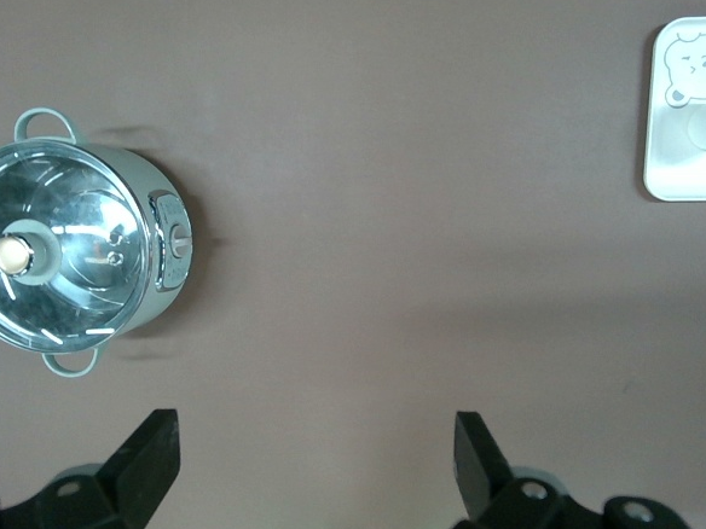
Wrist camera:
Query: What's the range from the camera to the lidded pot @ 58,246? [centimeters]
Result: 48.7 cm
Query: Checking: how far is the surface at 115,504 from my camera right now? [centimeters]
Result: 11.2 cm
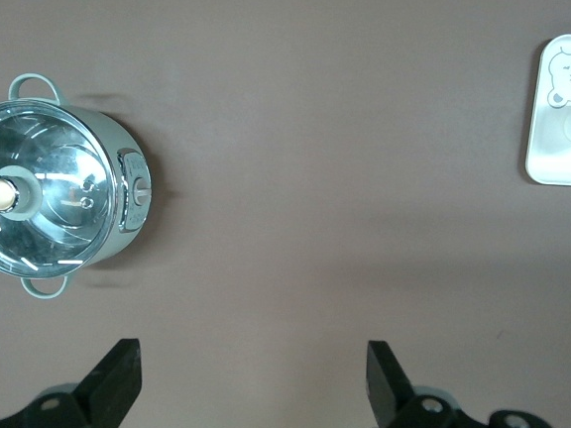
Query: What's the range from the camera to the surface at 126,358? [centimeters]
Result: 13.4 cm
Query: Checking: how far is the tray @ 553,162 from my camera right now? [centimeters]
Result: 59.8 cm
